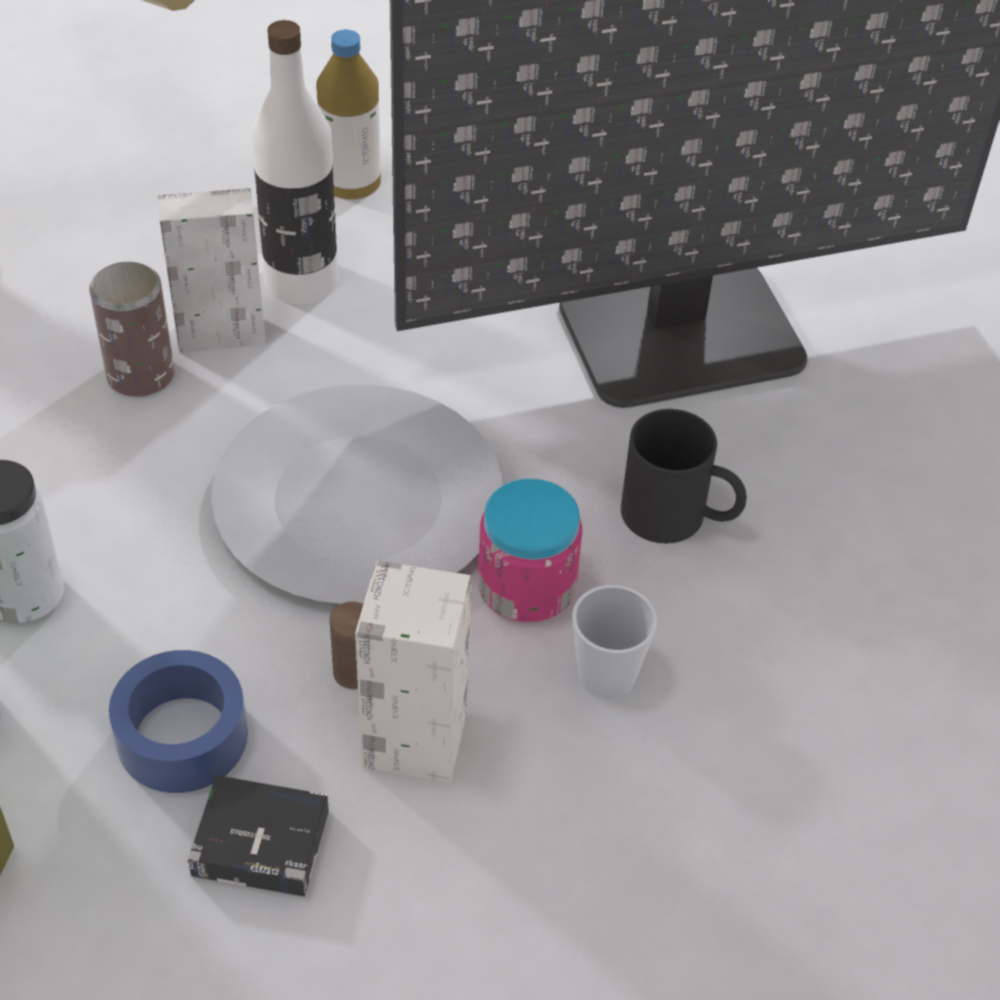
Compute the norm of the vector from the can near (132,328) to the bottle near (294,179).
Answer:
Approx. 0.21 m
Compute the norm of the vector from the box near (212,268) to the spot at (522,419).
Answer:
Approx. 0.33 m
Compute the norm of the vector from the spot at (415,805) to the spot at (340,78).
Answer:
Approx. 0.78 m
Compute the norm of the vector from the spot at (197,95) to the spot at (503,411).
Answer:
Approx. 0.60 m
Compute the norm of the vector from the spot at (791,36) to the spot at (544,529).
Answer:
Approx. 0.48 m
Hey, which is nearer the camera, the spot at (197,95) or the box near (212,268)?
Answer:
The box near (212,268)
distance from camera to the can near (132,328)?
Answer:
Approx. 1.61 m
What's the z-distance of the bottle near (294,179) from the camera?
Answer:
Approx. 1.65 m
